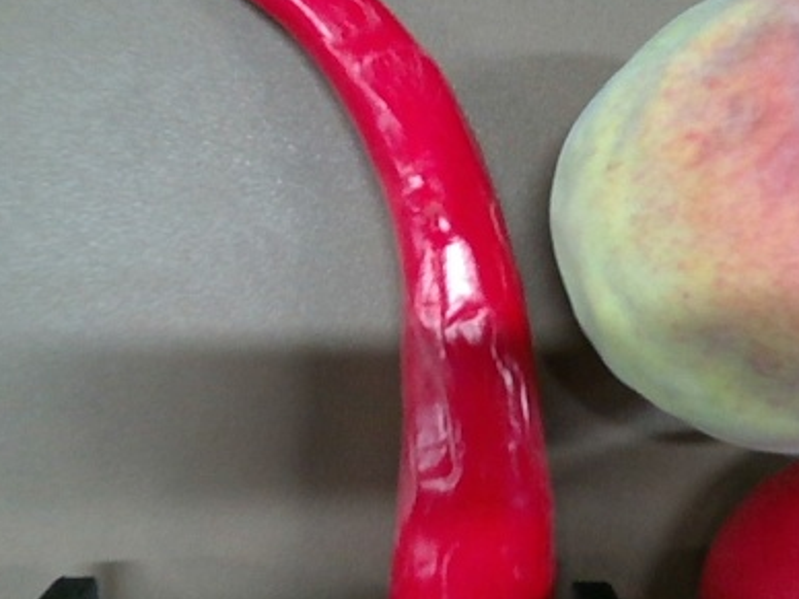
If a tool sweeps the peach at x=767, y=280 leftward in the camera image, does the peach get closer to the chili pepper at x=474, y=532? yes
Would a rightward sideways sweep of the gripper, in the camera's view, be the direction that could clip the peach? yes
Viewing this photo on a small screen that starts at the top and scrolls down, which of the peach or the chili pepper at x=474, y=532 comes into view last? the chili pepper
